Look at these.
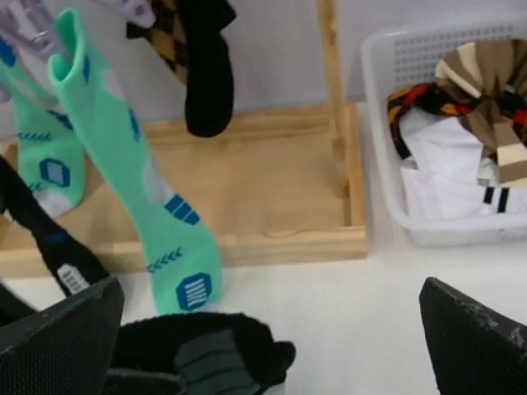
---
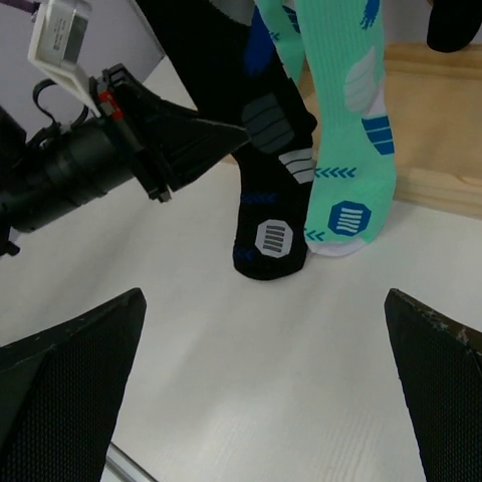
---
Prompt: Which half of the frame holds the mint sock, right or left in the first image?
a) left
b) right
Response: a) left

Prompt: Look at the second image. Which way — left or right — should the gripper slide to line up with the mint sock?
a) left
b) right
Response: b) right

